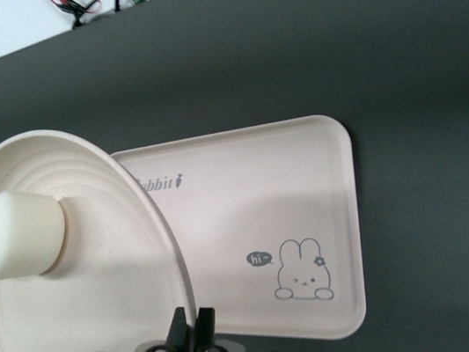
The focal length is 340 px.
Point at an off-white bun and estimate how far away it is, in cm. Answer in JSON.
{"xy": [11, 237], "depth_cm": 17.5}
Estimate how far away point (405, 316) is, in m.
0.318
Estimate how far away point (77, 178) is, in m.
0.184
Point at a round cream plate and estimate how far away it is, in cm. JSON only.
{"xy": [58, 343], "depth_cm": 20.1}
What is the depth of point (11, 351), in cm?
21.3
